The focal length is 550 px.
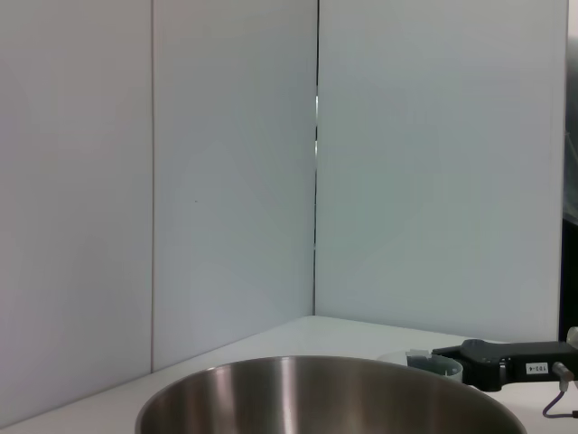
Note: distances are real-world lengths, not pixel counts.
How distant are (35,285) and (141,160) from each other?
0.18 meters

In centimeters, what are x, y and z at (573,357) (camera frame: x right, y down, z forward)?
(24.4, 11.6, 46.6)

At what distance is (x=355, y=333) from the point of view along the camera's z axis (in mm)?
860

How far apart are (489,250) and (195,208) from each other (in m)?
0.45

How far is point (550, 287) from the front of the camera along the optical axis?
31.59 inches

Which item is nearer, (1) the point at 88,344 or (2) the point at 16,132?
(2) the point at 16,132

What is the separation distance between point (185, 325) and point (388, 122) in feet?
1.55

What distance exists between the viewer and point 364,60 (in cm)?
93.8

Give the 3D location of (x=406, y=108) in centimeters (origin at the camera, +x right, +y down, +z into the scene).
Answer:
(20.2, -18.2, 90.1)

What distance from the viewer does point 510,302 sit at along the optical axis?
0.83 meters

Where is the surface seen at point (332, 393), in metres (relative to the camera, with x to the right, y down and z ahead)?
(0.038, 0.131, 0.416)

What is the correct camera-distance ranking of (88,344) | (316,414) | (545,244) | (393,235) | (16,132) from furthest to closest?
(393,235)
(545,244)
(88,344)
(16,132)
(316,414)

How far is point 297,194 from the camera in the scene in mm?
937

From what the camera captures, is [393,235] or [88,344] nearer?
[88,344]

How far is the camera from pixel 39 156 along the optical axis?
1.722ft

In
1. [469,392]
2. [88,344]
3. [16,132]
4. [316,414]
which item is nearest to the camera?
[469,392]

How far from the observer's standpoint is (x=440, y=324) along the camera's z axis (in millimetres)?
882

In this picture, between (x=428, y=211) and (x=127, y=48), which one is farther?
(x=428, y=211)

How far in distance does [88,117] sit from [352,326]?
53.7cm

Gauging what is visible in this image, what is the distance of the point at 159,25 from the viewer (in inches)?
25.60

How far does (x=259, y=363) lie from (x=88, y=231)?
26.2cm

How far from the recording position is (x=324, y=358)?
0.42m
